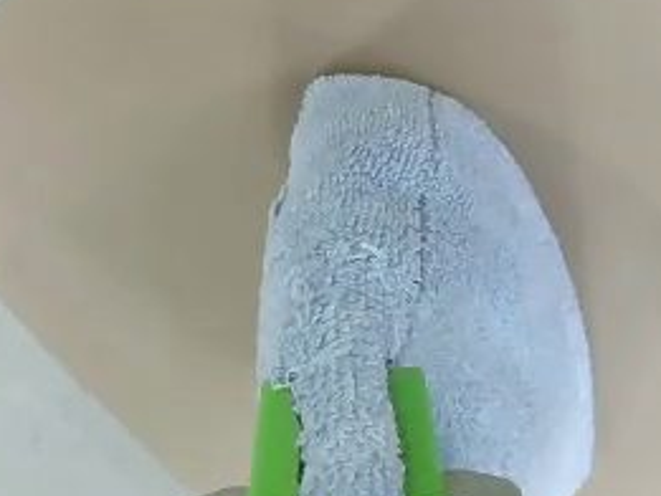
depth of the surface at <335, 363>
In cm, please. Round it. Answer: Approximately 15 cm.
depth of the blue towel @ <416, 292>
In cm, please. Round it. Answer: Approximately 17 cm.
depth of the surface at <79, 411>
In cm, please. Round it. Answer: Approximately 157 cm.
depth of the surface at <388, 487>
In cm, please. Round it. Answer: Approximately 13 cm.
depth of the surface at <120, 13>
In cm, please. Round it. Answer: Approximately 28 cm.
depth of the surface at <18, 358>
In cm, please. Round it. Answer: Approximately 152 cm.
